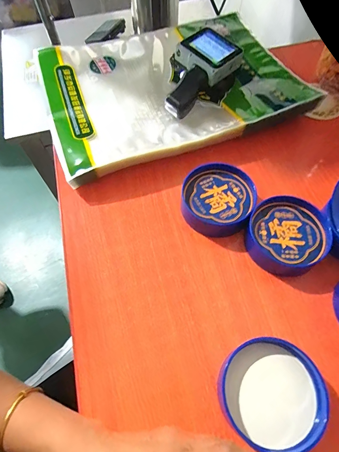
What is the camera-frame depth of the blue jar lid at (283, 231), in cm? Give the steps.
Opposite edges: (245, 236), (332, 236)
Actual size parallel to the image plane: about 10.8 cm
Apparent size = 332 - 245 = 87 px
Focal length: about 290 px
Distance from the camera = focal length * actual size / apparent size = 290 * 10.8 / 87 = 36.0 cm
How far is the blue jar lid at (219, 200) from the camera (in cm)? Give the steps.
Opposite edges: (180, 200), (257, 200)
Actual size parallel to the image plane: about 10.0 cm
Apparent size = 257 - 180 = 77 px
Distance from the camera = focal length * actual size / apparent size = 290 * 10.0 / 77 = 37.7 cm
